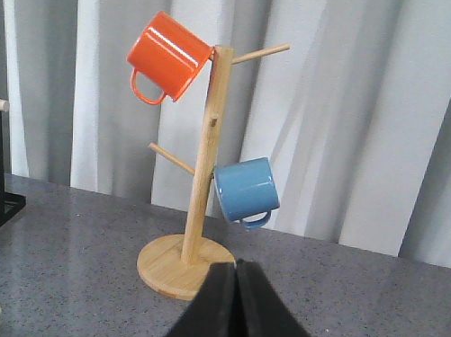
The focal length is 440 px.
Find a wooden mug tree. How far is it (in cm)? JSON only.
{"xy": [174, 262], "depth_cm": 56.4}
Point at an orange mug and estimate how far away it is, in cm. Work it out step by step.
Location: (167, 53)
Edges: (135, 42), (190, 83)
Size in pixels = sqrt((190 - 135)^2 + (83 - 42)^2) = 69 px
Physical size: about 6.8 cm
Distance = focal length * physical size / size in pixels = 440 * 6.8 / 69 = 43.4 cm
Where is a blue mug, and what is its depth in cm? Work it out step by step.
Location: (246, 188)
Edges: (219, 201), (275, 189)
Size in pixels = sqrt((275 - 219)^2 + (201 - 189)^2) = 57 px
Physical size: about 6.8 cm
Distance = focal length * physical size / size in pixels = 440 * 6.8 / 57 = 52.5 cm
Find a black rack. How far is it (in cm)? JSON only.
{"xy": [4, 204], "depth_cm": 60.4}
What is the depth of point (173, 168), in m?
0.697
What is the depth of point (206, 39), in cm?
61.0
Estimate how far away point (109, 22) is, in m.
0.619
